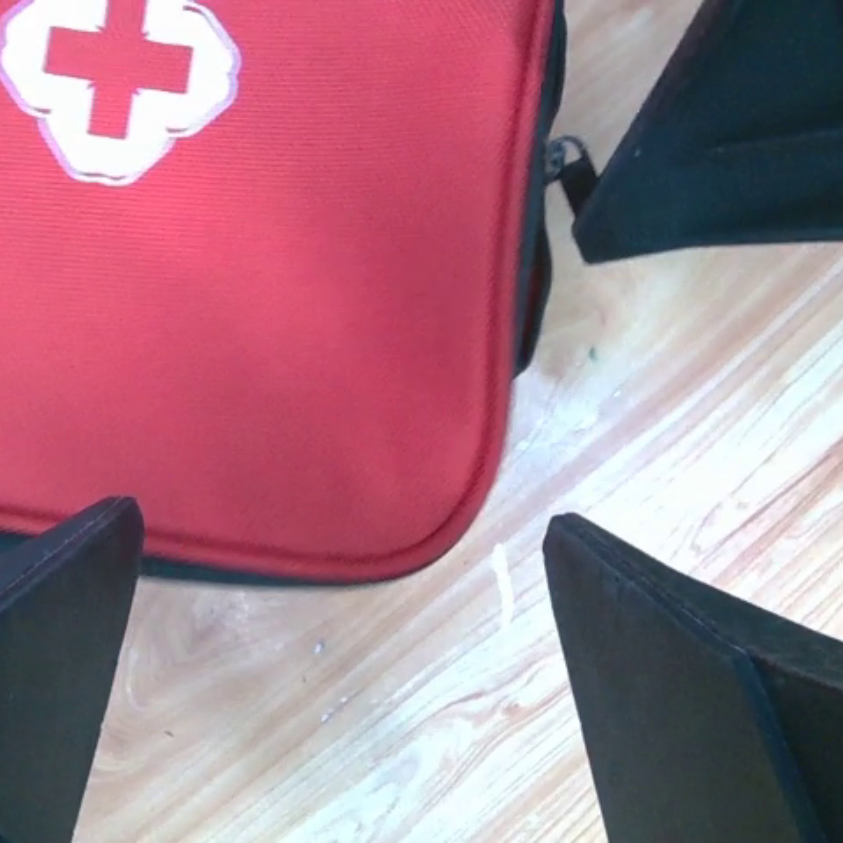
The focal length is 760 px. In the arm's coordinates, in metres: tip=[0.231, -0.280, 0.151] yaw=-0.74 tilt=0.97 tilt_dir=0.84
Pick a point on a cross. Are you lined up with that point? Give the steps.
Cross: pixel (130, 65)
Spot straight below the gripper: (343, 519)
Gap right in the image: about -0.058 m
Gap up in the image: about 0.115 m
Image right, in the arm's axes = (cos(yaw), sin(yaw)) = (cos(-0.74), sin(-0.74)) = (0.738, -0.674)
Image up, in the arm's axes = (-sin(yaw), cos(yaw)) = (0.674, 0.738)
Move = gap right * image right + gap up * image up = -0.058 * (0.738, -0.674) + 0.115 * (0.674, 0.738) = (0.035, 0.124) m
Goal = tip + move = (0.231, -0.280) + (0.035, 0.124) = (0.266, -0.156) m
Distance to move = sqrt(0.035^2 + 0.124^2) = 0.129 m
Lined up (within 0.02 m)? 0.129 >= 0.02, so no
